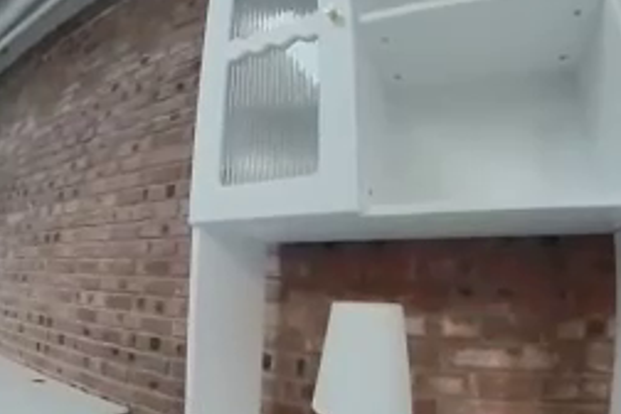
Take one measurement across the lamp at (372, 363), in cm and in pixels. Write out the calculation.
Physical size ~ 13.0 cm
Endpoints: (321, 363), (407, 363)
Apparent size = 407 - 321 = 86 px
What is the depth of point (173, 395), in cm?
103.3
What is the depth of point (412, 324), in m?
0.735
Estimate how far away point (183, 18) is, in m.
1.240
